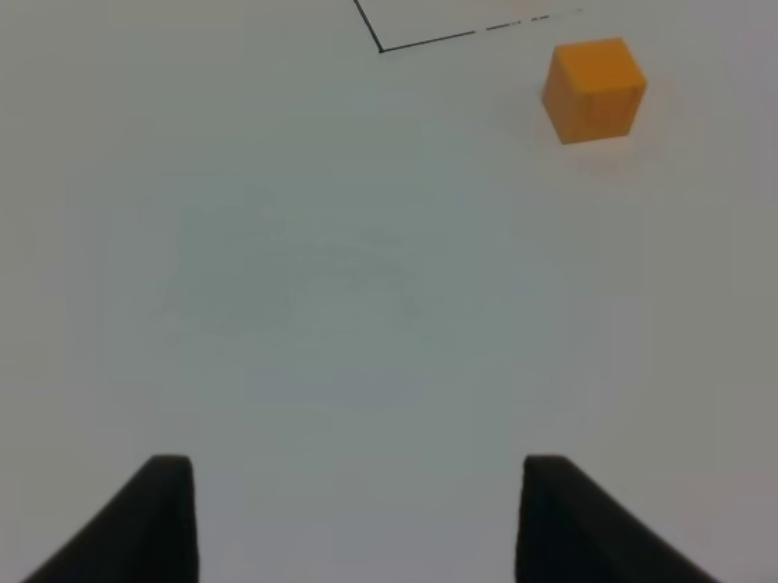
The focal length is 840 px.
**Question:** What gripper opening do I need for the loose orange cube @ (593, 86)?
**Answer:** ~6 centimetres

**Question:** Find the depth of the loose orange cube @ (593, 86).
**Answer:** ~44 centimetres

